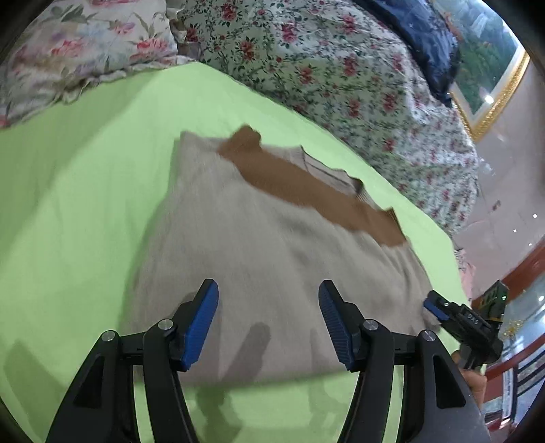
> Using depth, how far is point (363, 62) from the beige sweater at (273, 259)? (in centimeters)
46.1 centimeters
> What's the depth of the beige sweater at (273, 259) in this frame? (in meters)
0.173 meters
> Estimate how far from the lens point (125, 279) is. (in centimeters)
12.2 centimeters
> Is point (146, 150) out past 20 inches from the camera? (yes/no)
no
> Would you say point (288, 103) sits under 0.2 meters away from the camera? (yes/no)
no
